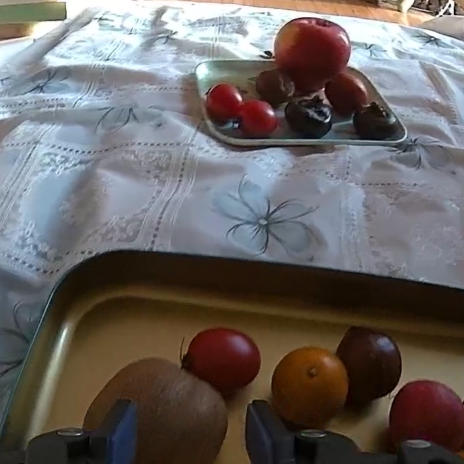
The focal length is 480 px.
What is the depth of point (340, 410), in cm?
22.9
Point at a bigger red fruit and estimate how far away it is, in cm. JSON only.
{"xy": [309, 48], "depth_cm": 39.0}
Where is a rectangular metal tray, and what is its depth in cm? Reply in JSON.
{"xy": [238, 71], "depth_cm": 45.0}
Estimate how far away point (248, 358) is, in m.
0.228
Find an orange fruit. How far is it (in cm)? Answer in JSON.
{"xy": [309, 378], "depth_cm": 20.8}
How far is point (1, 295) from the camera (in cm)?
28.9
